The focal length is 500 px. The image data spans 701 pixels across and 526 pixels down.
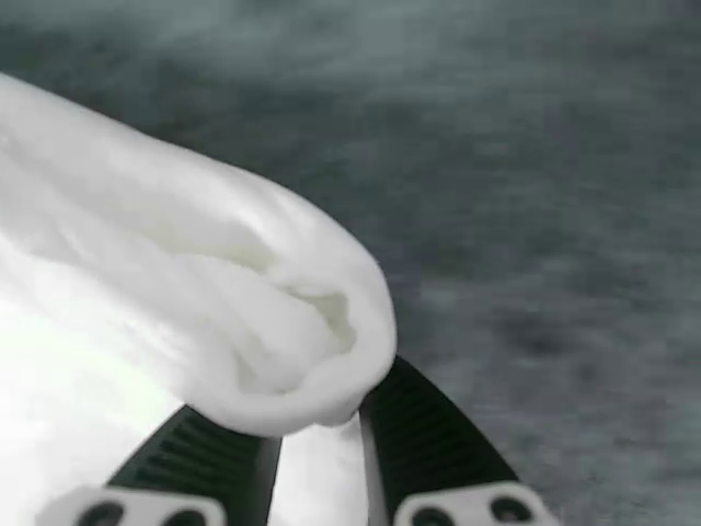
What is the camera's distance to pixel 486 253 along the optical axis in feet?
0.460

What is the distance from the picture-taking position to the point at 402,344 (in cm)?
15.6

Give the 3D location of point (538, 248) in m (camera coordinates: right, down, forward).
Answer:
(0.054, -0.003, 0.139)

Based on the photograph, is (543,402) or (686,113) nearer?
(686,113)

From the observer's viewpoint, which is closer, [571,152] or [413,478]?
[413,478]

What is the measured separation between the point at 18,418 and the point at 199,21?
0.444ft

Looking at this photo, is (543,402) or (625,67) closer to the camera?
(625,67)

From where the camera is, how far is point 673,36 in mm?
113

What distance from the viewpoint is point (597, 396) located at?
162mm

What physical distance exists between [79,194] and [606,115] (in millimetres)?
132

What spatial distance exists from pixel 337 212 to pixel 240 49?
0.046 m

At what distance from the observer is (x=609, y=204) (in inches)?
5.21

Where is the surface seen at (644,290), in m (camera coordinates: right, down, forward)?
(0.086, 0.009, 0.144)

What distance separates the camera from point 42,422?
6.30 inches

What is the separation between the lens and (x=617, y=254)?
0.139 meters

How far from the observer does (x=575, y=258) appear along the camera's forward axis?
140 mm

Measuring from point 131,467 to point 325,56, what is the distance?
0.094 m
